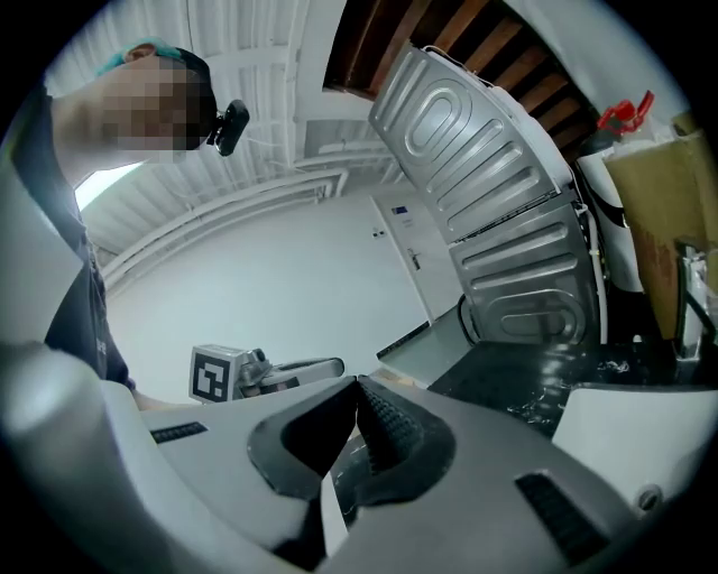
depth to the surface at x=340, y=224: 2.16 m
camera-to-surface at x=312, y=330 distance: 1.88 m
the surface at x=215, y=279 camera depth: 1.61 m
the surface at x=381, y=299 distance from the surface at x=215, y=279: 2.04 m
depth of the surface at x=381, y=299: 2.18 m
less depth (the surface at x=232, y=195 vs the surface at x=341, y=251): The surface at x=232, y=195
